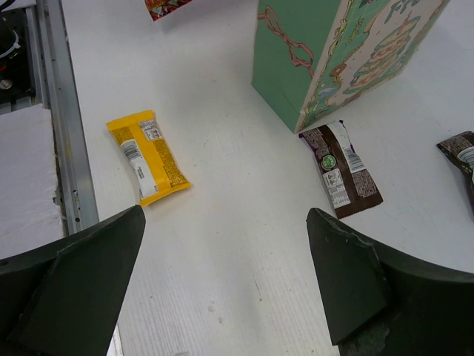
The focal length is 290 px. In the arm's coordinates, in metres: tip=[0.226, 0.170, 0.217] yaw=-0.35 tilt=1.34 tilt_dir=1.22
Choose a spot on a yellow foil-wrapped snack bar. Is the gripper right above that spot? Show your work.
Yellow foil-wrapped snack bar: pixel (137, 133)
Going straight down, the gripper lands at: (229, 273)
Error right in the image ≈ -0.126 m
Error up in the image ≈ 0.176 m
Image right, in the arm's axes = (cos(yaw), sin(yaw)) = (cos(-0.35), sin(-0.35)) = (0.939, -0.343)
Image up, in the arm's axes = (-sin(yaw), cos(yaw)) = (0.343, 0.939)
Move = error right * image right + error up * image up = -0.126 * (0.939, -0.343) + 0.176 * (0.343, 0.939) = (-0.058, 0.208) m
New position = tip + move = (0.226, 0.170) + (-0.058, 0.208) = (0.168, 0.378) m
Distance to move = sqrt((-0.058)^2 + 0.208^2) = 0.216 m
Lined up (within 0.02 m)? 0.216 >= 0.02, so no
